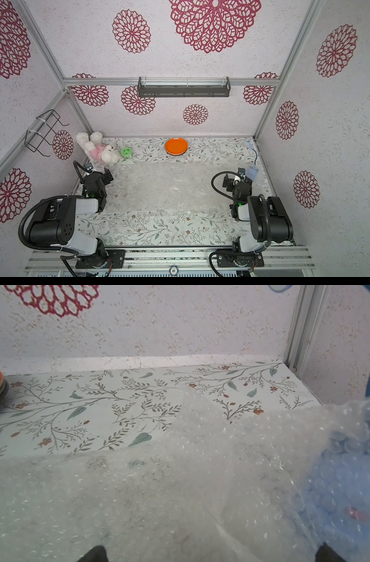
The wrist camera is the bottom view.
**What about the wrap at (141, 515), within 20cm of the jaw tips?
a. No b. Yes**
b.

